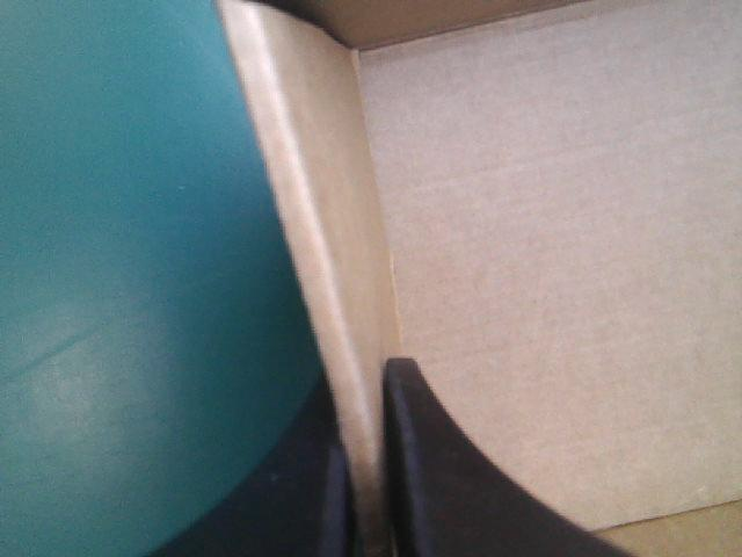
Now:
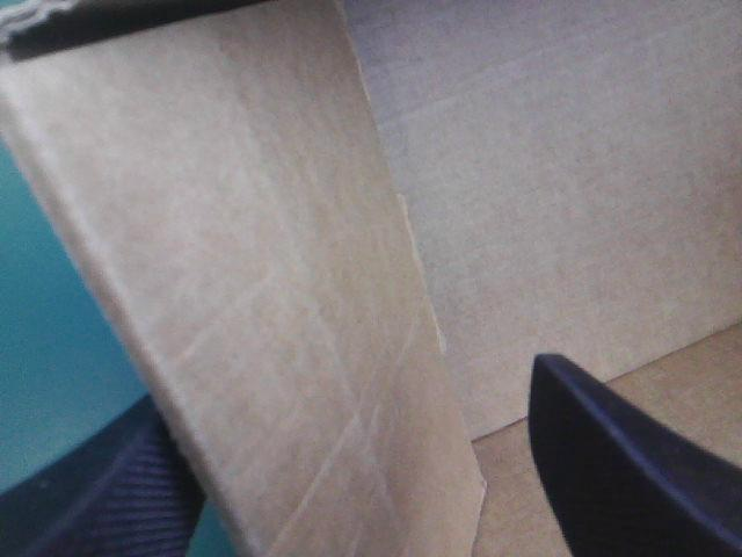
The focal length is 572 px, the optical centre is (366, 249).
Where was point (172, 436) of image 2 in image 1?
on the gripper
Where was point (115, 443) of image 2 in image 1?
on the gripper
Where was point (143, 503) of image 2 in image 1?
on the gripper
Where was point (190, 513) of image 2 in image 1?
on the gripper
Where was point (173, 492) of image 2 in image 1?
on the gripper
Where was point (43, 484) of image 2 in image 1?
on the gripper
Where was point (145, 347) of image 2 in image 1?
moved
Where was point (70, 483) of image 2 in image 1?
on the gripper
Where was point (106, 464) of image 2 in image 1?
on the gripper
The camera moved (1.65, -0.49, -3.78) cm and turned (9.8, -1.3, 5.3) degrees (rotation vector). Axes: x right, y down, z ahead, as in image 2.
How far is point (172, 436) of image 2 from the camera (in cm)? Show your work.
Same point in image 1: it moves with the camera, so can't triangulate
Depth: about 9.6 cm
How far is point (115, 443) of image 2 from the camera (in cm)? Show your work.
Same point in image 1: it moves with the camera, so can't triangulate
Depth: about 8.6 cm
